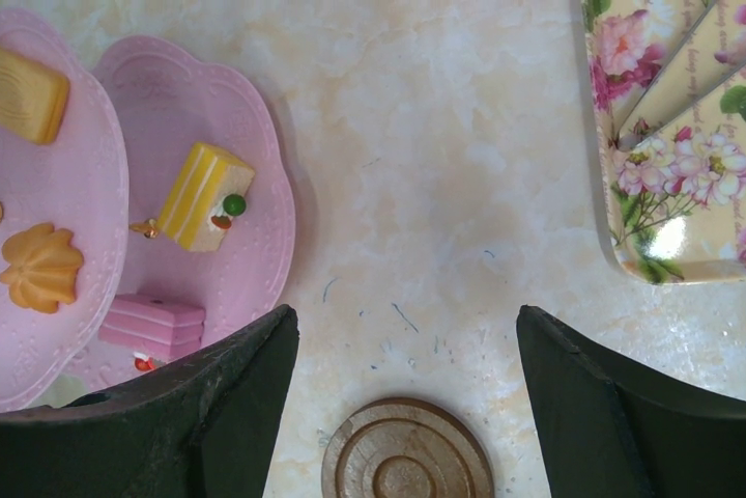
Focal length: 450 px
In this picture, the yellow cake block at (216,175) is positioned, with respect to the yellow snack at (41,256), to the right.
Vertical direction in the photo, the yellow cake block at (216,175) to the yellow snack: down.
